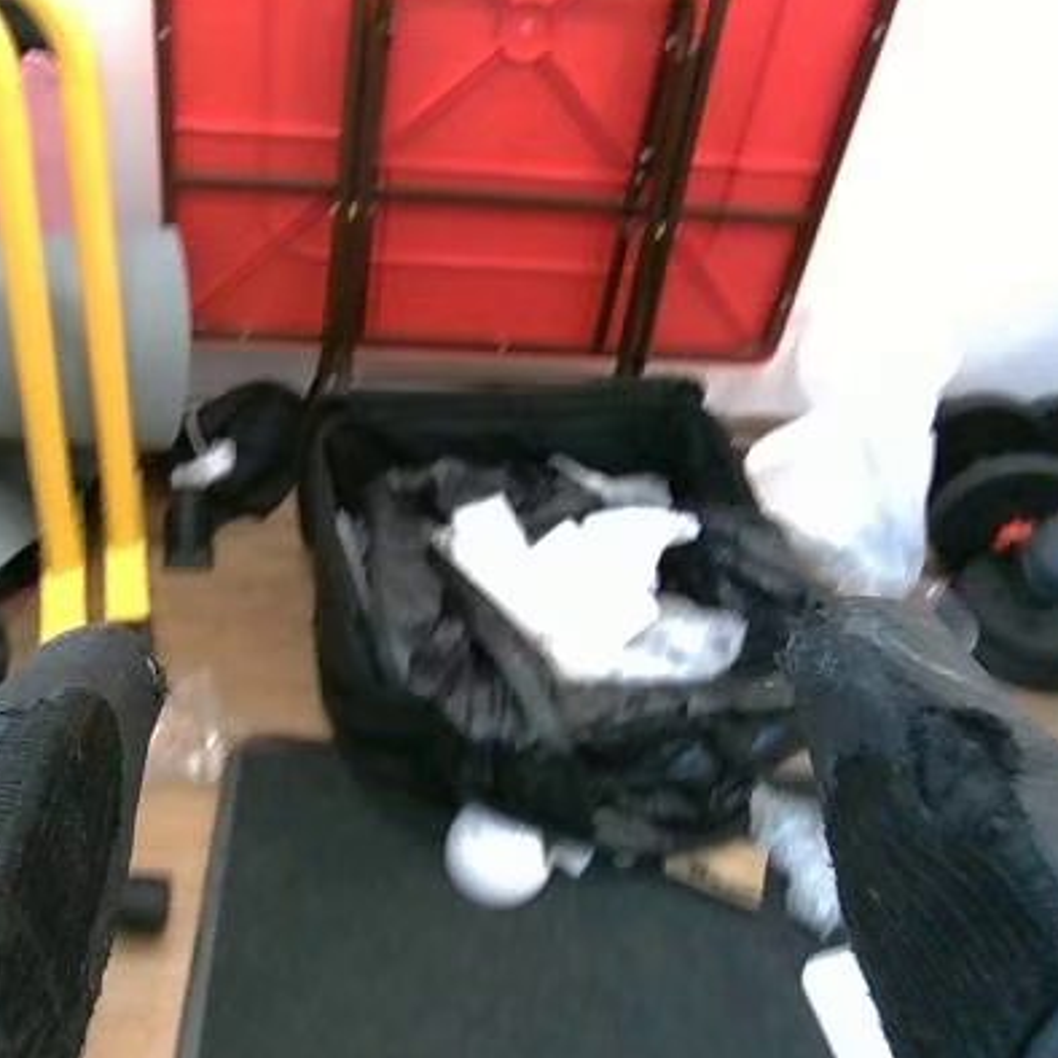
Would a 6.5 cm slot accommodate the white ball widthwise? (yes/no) no
